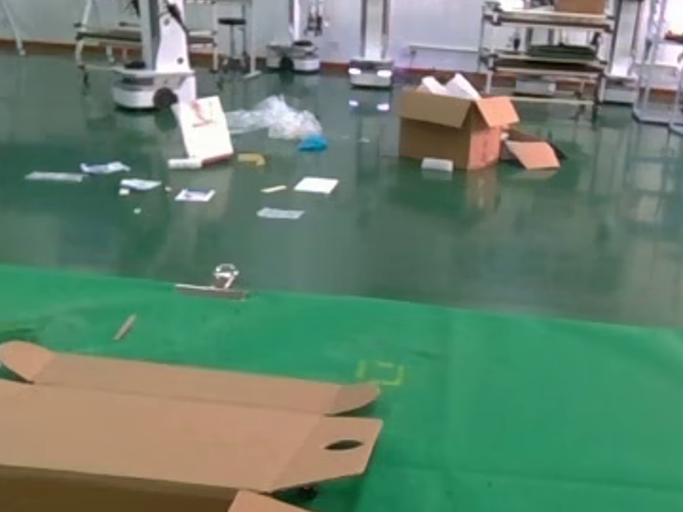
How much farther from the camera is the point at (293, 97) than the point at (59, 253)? 2.62 m more distance.
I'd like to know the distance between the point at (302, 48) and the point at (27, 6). Around 2.14 m.
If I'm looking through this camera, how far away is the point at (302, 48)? Close to 6.10 m.
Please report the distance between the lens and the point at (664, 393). About 0.60 m from the camera.
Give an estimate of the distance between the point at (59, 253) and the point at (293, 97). They're about 2.94 m apart.
